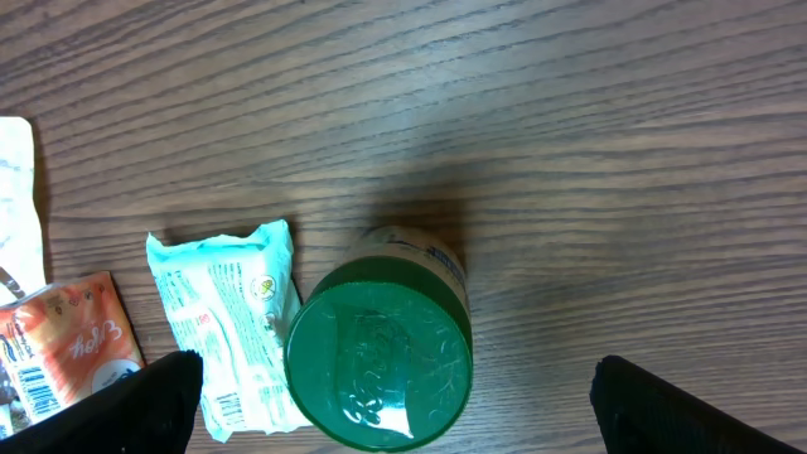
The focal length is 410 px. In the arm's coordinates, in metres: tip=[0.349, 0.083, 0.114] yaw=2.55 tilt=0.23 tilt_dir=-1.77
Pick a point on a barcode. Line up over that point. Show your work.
Barcode: at (228, 401)
Going straight down, the gripper lands at: (409, 311)
Offset right in the image: about -0.105 m
Offset up in the image: about -0.092 m
Image right, in the arm's axes = (cos(yaw), sin(yaw)) = (cos(2.55), sin(2.55)) = (-0.830, 0.558)
Image up, in the arm's axes = (-sin(yaw), cos(yaw)) = (-0.558, -0.830)
Move = offset right * image right + offset up * image up = -0.105 * (-0.830, 0.558) + (-0.092) * (-0.558, -0.830) = (0.138, 0.018) m
Target = tip + move = (0.349, 0.083) + (0.138, 0.018) = (0.487, 0.101) m
Length of the move = sqrt(0.138^2 + 0.018^2) = 0.139 m
Already lined up (within 0.02 m)? 0.139 >= 0.02, so no
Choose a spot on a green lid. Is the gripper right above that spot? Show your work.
Green lid: at (380, 366)
Going straight down, the gripper lands at: (409, 311)
Offset right in the image: about -0.010 m
Offset up in the image: about -0.020 m
Image right, in the arm's axes = (cos(yaw), sin(yaw)) = (cos(2.55), sin(2.55)) = (-0.830, 0.558)
Image up, in the arm's axes = (-sin(yaw), cos(yaw)) = (-0.558, -0.830)
Move = offset right * image right + offset up * image up = -0.010 * (-0.830, 0.558) + (-0.020) * (-0.558, -0.830) = (0.019, 0.011) m
Target = tip + move = (0.349, 0.083) + (0.019, 0.011) = (0.368, 0.094) m
Length of the move = sqrt(0.019^2 + 0.011^2) = 0.022 m
Lined up (within 0.02 m)? 0.022 >= 0.02, so no
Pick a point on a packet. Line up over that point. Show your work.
Packet: at (222, 275)
Going straight down, the gripper lands at: (409, 311)
Offset right in the image: about -0.096 m
Offset up in the image: about -0.014 m, after correcting for the viewing angle (in raw pixels, the point is above the landing spot)
Image right, in the arm's axes = (cos(yaw), sin(yaw)) = (cos(2.55), sin(2.55)) = (-0.830, 0.558)
Image up, in the arm's axes = (-sin(yaw), cos(yaw)) = (-0.558, -0.830)
Move = offset right * image right + offset up * image up = -0.096 * (-0.830, 0.558) + (-0.014) * (-0.558, -0.830) = (0.087, -0.042) m
Target = tip + move = (0.349, 0.083) + (0.087, -0.042) = (0.436, 0.041) m
Length of the move = sqrt(0.087^2 + (-0.042)^2) = 0.097 m
Already lined up (within 0.02 m)? 0.097 >= 0.02, so no
